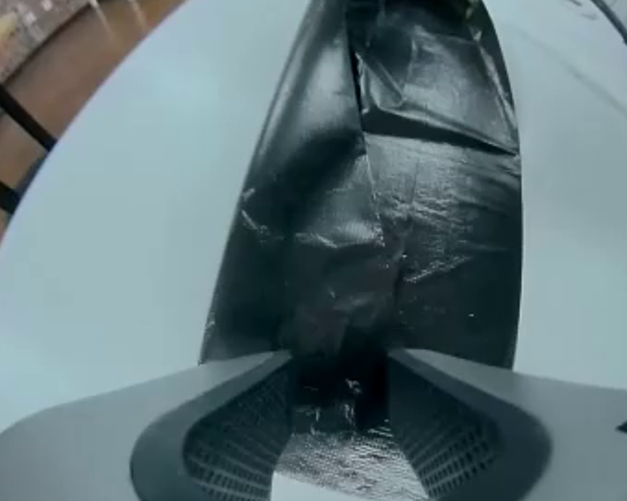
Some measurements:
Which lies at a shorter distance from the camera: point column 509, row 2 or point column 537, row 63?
point column 537, row 63
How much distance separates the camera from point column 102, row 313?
140 mm
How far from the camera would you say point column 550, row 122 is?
155 mm
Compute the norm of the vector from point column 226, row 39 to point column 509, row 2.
337 mm
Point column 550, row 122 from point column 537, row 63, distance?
82 mm
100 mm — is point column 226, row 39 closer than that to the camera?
no
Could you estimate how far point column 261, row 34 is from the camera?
207 mm
